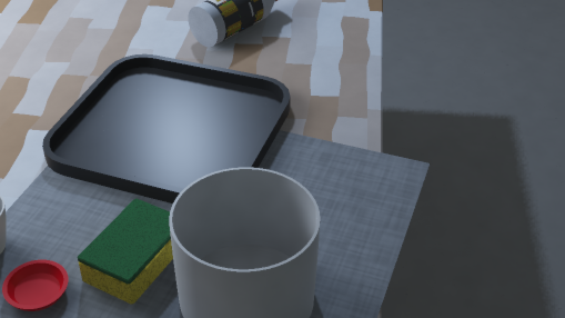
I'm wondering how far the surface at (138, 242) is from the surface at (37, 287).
10.4 cm
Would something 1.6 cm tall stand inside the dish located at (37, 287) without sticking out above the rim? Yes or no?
no
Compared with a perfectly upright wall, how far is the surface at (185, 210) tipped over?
0 deg
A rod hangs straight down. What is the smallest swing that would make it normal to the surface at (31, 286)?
0 deg
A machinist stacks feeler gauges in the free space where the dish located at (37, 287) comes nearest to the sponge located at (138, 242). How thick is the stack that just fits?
1.2 cm
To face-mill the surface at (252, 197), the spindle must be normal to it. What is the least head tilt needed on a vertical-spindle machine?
89 deg
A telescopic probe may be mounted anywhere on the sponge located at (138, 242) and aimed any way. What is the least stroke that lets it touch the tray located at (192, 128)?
3.7 cm
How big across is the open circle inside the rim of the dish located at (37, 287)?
5.2 cm
